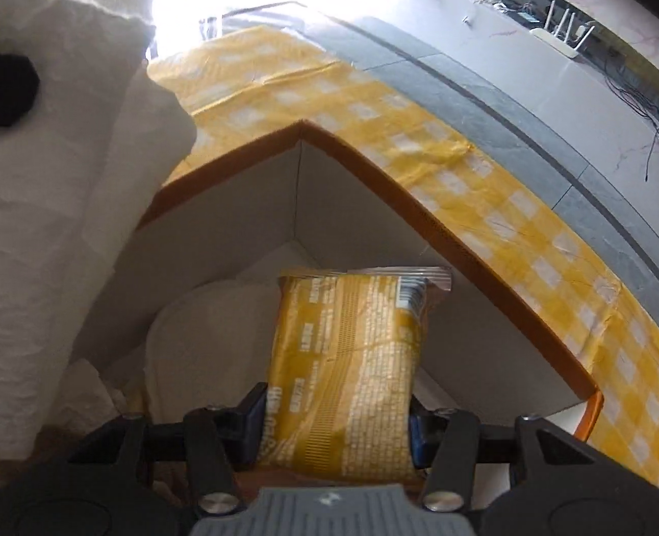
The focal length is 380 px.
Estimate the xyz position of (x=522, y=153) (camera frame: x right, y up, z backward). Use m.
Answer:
(0.624, 0.383, -1.099)

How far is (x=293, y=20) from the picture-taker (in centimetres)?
143.7

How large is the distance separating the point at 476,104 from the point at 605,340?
1.180m

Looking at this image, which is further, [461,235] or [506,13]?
[506,13]

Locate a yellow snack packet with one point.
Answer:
[349, 356]

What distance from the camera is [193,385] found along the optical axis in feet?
0.670

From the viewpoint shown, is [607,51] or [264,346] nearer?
[264,346]

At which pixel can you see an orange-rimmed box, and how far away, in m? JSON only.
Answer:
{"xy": [389, 203], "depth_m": 0.170}

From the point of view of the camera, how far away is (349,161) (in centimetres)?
17.4

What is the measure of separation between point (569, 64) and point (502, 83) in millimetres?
313

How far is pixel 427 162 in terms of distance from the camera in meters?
0.350

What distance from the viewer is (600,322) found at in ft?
0.919

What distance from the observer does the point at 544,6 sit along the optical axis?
1.122 metres

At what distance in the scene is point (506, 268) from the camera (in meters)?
0.292

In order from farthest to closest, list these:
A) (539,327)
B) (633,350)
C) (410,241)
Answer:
(633,350), (410,241), (539,327)

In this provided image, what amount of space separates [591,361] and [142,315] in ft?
1.095

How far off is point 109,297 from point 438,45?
1679 millimetres

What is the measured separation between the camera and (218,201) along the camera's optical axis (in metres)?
0.199

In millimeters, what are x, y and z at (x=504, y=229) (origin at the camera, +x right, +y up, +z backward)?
(156, 36, -318)
